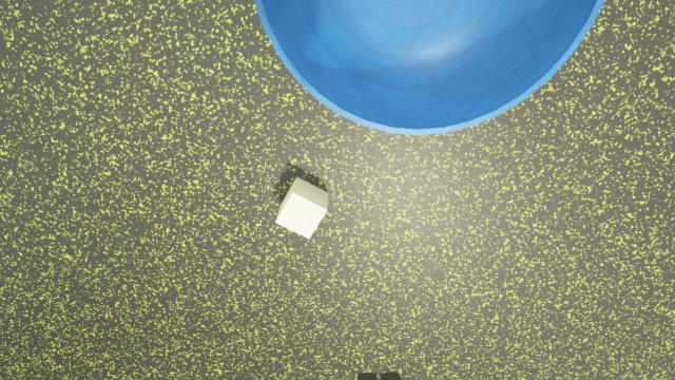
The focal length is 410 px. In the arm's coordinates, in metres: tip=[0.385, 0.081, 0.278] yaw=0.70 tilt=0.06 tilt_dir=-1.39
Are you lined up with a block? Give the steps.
Block: pixel (303, 208)
Spot straight below the gripper: (359, 153)
Gap right in the picture ≈ -0.037 m
Gap up in the picture ≈ -0.028 m
Picture right, in the arm's axes = (cos(yaw), sin(yaw)) = (cos(0.70), sin(0.70)) = (0.765, 0.644)
Picture up, in the arm's axes = (-sin(yaw), cos(yaw)) = (-0.644, 0.765)
Move = gap right × picture right + gap up × picture up = -0.037 × (0.765, 0.644) + (-0.028) × (-0.644, 0.765) = (-0.010, -0.045) m
New position = tip + move = (0.385, 0.081) + (-0.010, -0.045) = (0.375, 0.036) m
Length of the move = √((-0.010)² + (-0.045)²) = 0.046 m
Lined up (within 0.02 m)? 0.046 ≥ 0.02, so no
